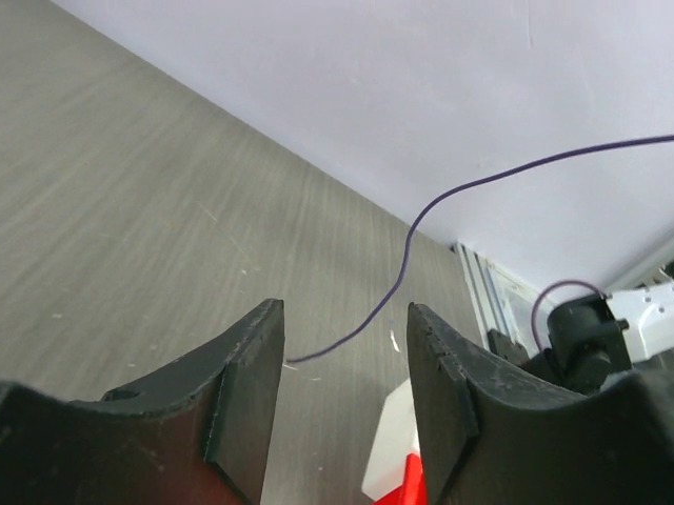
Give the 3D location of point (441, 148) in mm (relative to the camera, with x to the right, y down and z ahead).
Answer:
(163, -161, 701)

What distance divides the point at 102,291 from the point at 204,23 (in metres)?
0.440

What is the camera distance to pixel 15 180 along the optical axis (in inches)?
14.23

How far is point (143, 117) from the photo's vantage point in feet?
1.722

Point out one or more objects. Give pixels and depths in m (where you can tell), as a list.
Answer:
- tray (392, 452): 0.326 m
- cable (494, 178)

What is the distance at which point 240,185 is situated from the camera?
0.540 meters

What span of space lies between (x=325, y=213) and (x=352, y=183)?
135 mm

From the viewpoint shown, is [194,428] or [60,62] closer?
[194,428]

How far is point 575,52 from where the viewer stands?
2.012ft

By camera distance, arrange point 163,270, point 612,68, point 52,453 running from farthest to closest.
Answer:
1. point 612,68
2. point 163,270
3. point 52,453

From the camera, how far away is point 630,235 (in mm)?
772

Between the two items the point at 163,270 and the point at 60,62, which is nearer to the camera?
the point at 163,270

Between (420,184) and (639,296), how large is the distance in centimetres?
36.2

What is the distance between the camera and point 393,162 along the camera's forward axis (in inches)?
28.26

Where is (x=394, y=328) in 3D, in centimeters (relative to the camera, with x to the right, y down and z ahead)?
(6.5, 8.6, 51.0)

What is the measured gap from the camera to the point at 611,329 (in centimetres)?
45.4

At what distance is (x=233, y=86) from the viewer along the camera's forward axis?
2.173 feet

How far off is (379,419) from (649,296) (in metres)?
0.314
